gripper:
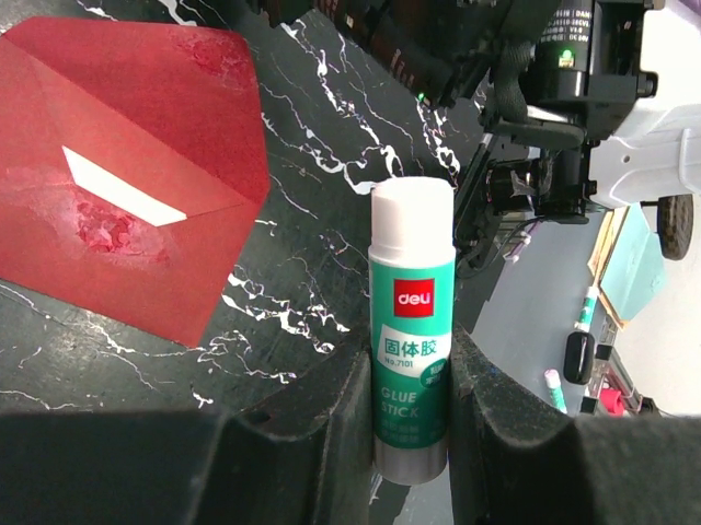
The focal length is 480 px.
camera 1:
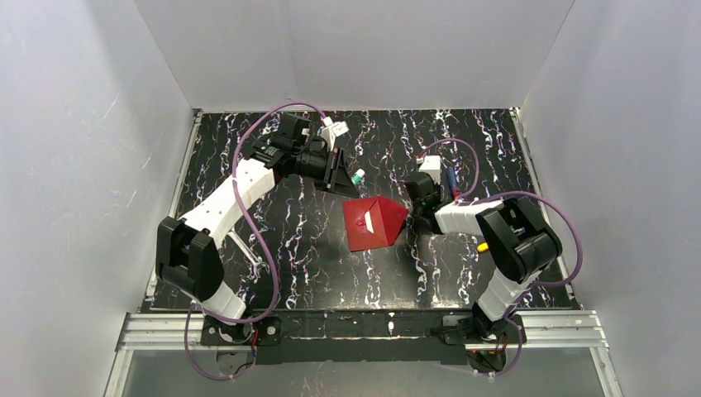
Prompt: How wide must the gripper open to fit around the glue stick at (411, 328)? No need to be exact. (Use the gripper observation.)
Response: ~19 millimetres

